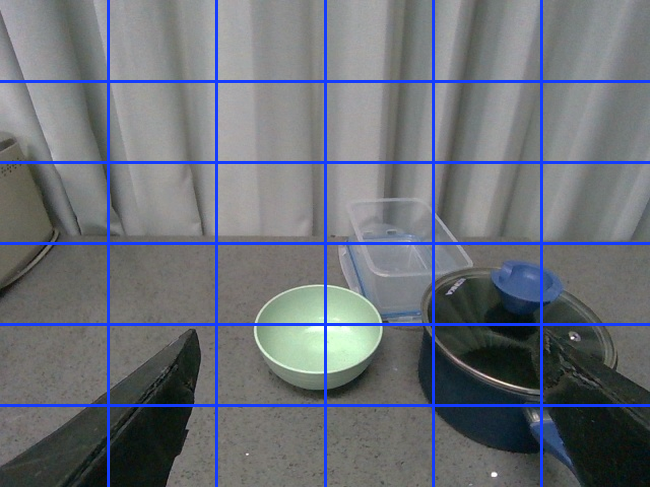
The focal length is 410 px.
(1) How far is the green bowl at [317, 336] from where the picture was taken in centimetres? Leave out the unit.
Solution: 48.5
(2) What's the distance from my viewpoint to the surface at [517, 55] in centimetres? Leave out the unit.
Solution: 57.1
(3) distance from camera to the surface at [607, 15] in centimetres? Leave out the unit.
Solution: 54.5
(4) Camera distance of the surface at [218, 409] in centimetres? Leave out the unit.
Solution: 40.9
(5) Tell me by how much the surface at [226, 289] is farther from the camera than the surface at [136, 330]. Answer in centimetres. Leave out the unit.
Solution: 7.8
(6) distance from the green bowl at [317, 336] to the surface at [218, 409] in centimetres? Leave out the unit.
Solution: 13.8
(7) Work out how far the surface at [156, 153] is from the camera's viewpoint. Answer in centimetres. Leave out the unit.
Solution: 61.6
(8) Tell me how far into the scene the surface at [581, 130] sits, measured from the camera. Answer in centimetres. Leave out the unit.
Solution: 61.7
